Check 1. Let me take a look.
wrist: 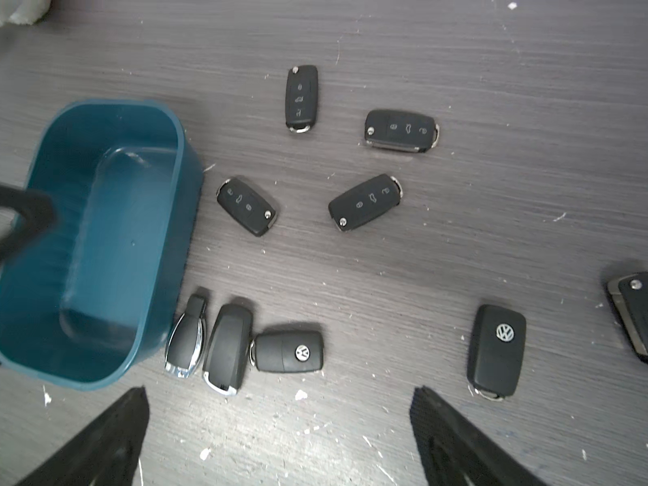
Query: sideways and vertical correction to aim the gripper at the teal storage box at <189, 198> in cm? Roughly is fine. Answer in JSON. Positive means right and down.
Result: {"right_cm": -10, "down_cm": -1}
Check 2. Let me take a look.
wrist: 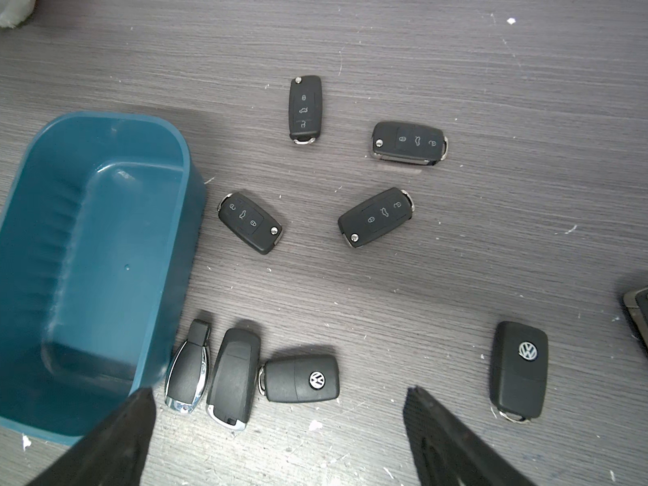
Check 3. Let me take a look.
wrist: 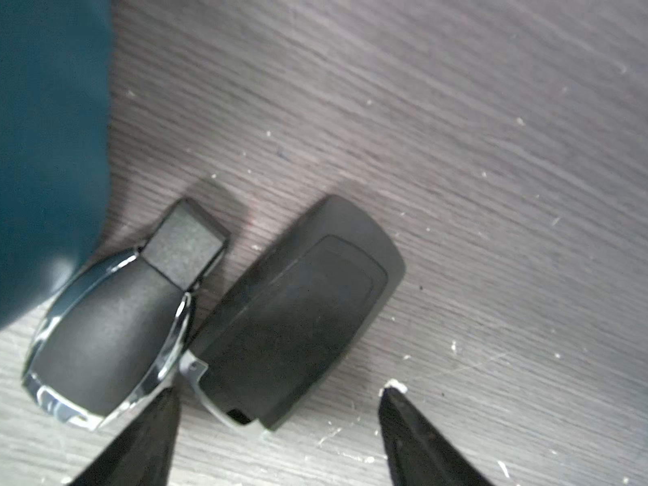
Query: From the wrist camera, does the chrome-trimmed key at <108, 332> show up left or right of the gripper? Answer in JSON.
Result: {"result": "left"}
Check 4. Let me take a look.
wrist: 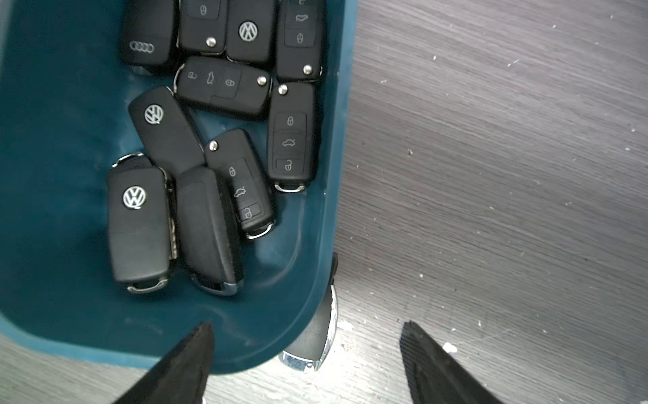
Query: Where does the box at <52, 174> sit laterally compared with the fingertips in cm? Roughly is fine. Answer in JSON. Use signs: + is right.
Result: {"right_cm": -14}
